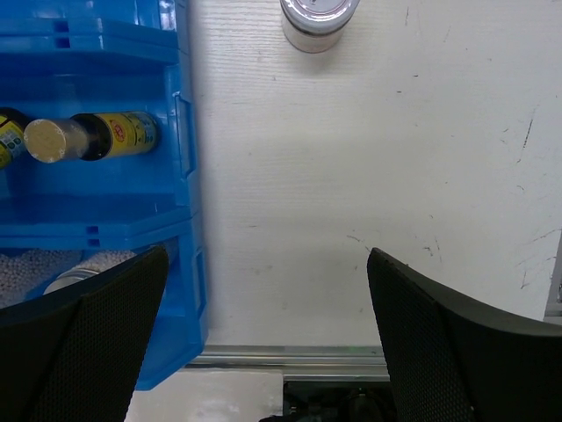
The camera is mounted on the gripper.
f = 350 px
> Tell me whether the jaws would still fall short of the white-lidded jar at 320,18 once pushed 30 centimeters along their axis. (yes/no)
No.
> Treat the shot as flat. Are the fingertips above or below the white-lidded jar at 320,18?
In the shot, the fingertips are below the white-lidded jar at 320,18.
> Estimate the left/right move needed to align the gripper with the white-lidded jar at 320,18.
Roughly 1.3 inches to the right.
